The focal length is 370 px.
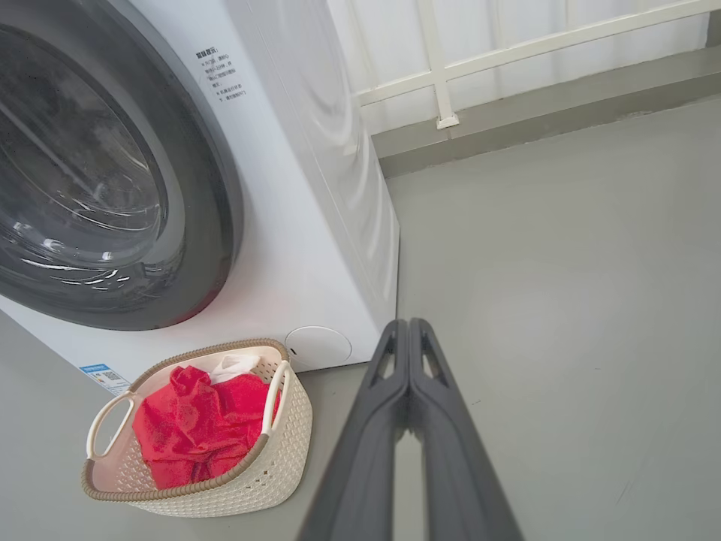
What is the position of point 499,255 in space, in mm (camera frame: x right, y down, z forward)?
(300, -35, 785)

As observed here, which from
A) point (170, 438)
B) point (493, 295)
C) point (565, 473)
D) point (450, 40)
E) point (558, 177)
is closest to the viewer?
point (565, 473)

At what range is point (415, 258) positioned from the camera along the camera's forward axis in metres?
0.88

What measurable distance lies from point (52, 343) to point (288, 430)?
50.2 centimetres

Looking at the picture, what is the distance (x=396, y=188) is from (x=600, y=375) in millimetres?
852

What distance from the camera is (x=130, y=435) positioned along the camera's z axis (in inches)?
23.07

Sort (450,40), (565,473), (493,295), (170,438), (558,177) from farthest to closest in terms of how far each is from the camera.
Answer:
1. (450,40)
2. (558,177)
3. (493,295)
4. (170,438)
5. (565,473)

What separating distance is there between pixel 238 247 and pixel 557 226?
2.192 feet

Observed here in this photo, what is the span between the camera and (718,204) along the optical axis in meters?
0.68

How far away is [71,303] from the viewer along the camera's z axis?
56.3 centimetres

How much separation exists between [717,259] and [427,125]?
96.8cm

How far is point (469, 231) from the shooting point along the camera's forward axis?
0.89 meters

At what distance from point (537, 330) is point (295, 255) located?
0.41 m

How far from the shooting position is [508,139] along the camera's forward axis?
116.5 cm

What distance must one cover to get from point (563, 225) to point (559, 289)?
0.21 meters

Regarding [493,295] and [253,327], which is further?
[493,295]

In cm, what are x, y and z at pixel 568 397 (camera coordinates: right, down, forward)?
(29.6, 18.0, 49.2)

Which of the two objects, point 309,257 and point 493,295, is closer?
point 309,257

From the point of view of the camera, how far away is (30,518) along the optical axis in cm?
67.2

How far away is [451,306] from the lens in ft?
2.35

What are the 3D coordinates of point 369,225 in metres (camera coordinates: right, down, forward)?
(0.016, -0.080, 0.674)

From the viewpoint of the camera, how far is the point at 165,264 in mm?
503

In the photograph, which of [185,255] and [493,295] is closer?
[185,255]
